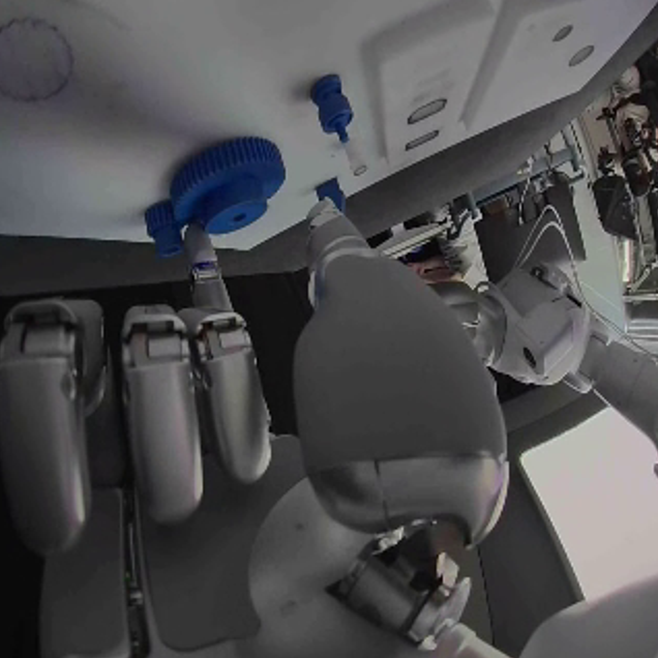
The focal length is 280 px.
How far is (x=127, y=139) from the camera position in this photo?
0.069 metres

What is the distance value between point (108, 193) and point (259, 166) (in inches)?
2.75

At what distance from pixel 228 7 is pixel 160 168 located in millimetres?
68

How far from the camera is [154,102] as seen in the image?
62mm

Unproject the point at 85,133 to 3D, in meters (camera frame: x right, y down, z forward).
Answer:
(-0.075, -0.048, 0.055)

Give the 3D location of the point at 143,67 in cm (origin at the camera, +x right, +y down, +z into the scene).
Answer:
(-4.8, -5.6, 4.9)

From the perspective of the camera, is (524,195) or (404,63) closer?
(404,63)

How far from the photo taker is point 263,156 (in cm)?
10.9

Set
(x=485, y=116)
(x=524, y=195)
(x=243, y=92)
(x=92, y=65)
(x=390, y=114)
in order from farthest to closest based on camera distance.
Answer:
(x=524, y=195) → (x=485, y=116) → (x=390, y=114) → (x=243, y=92) → (x=92, y=65)

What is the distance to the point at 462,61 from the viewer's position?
0.096 meters

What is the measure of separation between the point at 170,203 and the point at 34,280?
0.132 m

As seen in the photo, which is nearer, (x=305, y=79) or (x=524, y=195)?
(x=305, y=79)

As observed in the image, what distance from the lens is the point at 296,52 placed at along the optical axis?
72 millimetres

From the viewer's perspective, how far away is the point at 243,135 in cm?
10.2

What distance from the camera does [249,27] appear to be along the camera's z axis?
0.056m

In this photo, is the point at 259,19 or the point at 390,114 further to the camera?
the point at 390,114

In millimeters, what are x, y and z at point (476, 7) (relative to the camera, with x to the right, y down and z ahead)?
(61, -91, 69)

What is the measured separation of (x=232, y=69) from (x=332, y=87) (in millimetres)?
40

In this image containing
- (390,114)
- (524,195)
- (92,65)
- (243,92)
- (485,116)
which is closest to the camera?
(92,65)

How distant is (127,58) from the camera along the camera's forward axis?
44 mm

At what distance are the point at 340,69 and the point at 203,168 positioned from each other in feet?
0.211

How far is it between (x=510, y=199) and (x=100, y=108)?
158.3 centimetres

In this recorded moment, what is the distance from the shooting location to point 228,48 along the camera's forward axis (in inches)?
2.32
